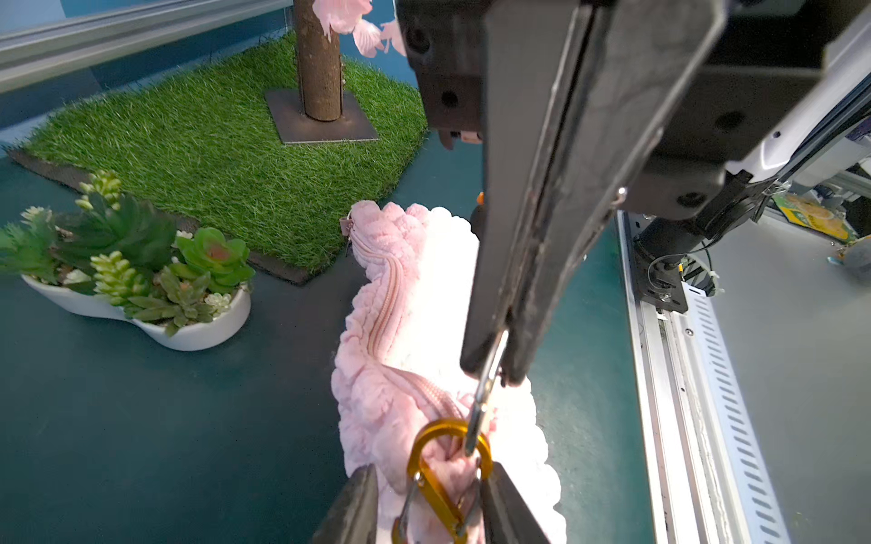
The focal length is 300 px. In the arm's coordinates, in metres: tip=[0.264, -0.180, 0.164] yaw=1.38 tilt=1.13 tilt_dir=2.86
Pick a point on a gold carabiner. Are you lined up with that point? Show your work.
Gold carabiner: at (424, 482)
Where the gripper would land, going straight down: (426, 468)
Error right in the image ≈ 0.000 m
Error up in the image ≈ -0.003 m
Image right, in the arm's axes = (cos(yaw), sin(yaw)) = (cos(1.38), sin(1.38)) = (0.190, 0.982)
Image up, in the arm's axes = (-sin(yaw), cos(yaw)) = (-0.982, 0.190)
Move = error right × image right + error up × image up = 0.000 × (0.190, 0.982) + (-0.003) × (-0.982, 0.190) = (0.003, -0.001) m
Goal = tip + move = (0.264, -0.180) + (0.003, -0.001) = (0.267, -0.181) m
Distance to move = √(0.003² + (-0.001)²) = 0.003 m
Lined up (within 0.02 m)? 0.003 < 0.02, so yes
